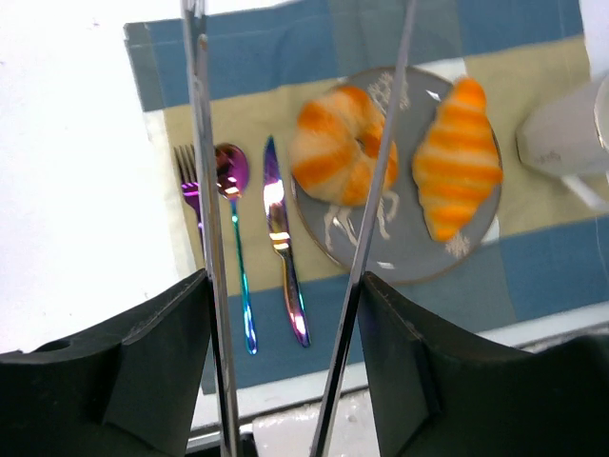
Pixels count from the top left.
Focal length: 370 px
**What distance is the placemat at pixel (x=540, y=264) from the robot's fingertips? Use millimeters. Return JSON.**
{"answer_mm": 361}

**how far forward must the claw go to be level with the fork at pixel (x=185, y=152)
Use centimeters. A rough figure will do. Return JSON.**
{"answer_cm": 21}

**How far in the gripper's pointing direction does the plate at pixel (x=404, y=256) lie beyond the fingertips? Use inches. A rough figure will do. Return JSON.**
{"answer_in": 5}

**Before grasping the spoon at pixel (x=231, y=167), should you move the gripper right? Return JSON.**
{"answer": false}

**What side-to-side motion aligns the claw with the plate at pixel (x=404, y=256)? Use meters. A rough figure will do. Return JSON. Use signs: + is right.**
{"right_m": 0.11}

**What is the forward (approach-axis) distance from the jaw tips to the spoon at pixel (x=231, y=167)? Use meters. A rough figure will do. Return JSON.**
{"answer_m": 0.19}

